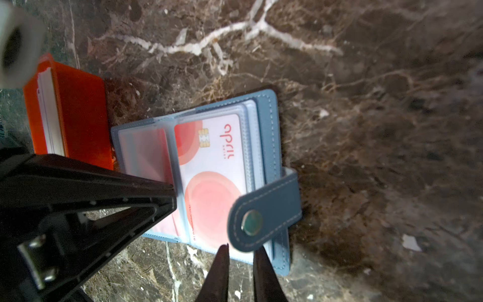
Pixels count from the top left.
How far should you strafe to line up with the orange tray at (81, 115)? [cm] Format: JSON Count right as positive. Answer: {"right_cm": -15.0}
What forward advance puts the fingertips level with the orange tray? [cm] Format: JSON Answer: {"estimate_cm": 10.2}
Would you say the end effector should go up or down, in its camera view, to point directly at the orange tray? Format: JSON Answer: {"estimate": "up"}
